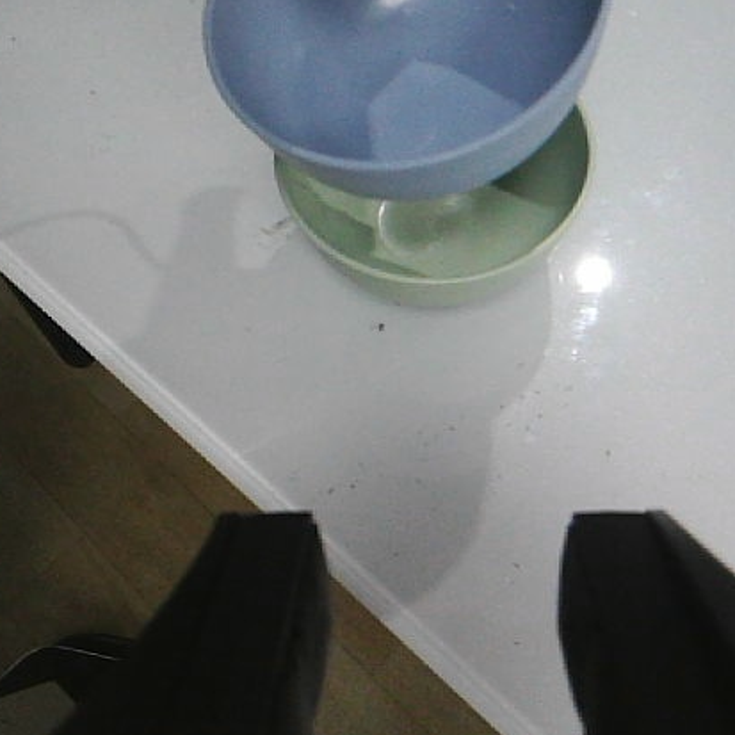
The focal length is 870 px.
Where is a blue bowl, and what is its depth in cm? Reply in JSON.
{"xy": [406, 82], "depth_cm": 36.5}
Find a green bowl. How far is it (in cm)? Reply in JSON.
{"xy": [447, 251], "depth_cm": 40.3}
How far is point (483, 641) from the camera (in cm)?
33.2
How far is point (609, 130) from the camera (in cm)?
44.1
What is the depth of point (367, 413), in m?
0.374
